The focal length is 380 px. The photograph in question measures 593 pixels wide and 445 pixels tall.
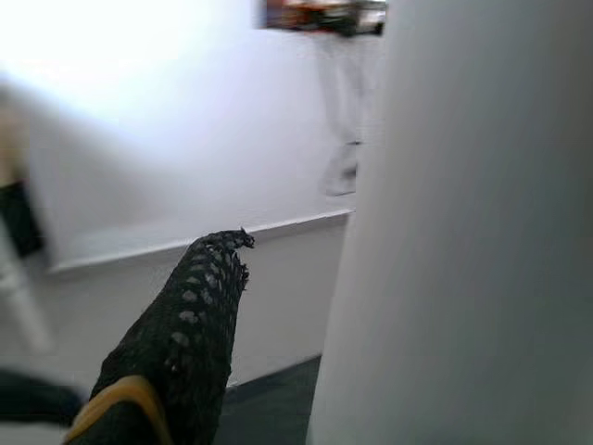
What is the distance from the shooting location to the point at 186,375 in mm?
67

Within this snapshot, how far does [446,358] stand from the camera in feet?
0.158

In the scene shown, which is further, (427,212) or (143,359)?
(143,359)

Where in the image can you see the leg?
[483,233]

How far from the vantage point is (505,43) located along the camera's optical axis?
5.5cm

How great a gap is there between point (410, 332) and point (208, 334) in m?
0.040

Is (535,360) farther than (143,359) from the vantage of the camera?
No

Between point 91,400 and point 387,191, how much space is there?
59 mm

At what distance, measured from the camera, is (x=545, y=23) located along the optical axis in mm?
53

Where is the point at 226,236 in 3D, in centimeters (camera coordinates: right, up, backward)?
(-2.0, -0.5, -10.3)

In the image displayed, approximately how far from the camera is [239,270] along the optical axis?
3.51 inches

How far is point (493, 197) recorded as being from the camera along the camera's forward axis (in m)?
0.042

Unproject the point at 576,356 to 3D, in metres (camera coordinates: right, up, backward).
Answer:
(0.033, -0.016, -0.045)

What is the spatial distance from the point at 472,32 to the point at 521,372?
0.159 ft

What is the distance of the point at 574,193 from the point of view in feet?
0.131

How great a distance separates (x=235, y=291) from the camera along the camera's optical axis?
0.084 metres
